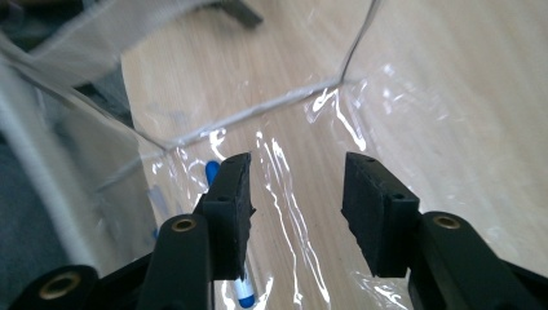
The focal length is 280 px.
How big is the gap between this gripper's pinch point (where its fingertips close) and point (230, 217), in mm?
45

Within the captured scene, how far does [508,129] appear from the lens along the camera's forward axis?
10.88 inches

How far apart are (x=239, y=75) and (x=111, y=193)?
182 millimetres

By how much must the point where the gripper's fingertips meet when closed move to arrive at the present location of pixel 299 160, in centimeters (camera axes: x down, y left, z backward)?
(-0.3, -1.7, -16.5)

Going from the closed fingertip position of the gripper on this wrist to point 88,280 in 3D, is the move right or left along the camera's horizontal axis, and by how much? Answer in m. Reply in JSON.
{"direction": "left", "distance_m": 0.046}

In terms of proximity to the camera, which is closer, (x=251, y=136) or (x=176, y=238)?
(x=176, y=238)

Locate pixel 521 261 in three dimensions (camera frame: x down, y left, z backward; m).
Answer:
(0.095, -0.223, -0.250)

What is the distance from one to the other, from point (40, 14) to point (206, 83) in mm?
211

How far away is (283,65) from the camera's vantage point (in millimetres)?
301

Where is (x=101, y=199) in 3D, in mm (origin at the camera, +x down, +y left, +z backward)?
(45, 176, -287)

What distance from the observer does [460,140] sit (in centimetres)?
27.6

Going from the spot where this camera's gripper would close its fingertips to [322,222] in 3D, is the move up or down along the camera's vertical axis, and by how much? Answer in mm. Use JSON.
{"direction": "down", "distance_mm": 55}

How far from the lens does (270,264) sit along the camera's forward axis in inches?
10.12

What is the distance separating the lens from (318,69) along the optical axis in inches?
11.74

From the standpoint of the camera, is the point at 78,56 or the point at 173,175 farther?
the point at 173,175

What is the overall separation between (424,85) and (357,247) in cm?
17.9

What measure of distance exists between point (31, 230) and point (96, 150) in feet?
0.332

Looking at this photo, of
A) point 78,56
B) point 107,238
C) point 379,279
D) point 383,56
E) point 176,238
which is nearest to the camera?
point 176,238

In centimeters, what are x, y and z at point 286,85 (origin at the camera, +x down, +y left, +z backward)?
(-7.4, -1.4, -29.6)

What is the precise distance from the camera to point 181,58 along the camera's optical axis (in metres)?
0.307

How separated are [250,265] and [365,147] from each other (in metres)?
0.158

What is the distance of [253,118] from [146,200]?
0.140 metres

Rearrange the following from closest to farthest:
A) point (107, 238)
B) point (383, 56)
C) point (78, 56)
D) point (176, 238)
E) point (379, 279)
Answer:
point (176, 238), point (78, 56), point (379, 279), point (107, 238), point (383, 56)

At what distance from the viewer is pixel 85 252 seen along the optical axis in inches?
10.08

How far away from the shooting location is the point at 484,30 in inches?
11.85

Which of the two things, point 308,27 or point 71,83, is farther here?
point 308,27

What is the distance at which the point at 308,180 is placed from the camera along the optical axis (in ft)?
0.895
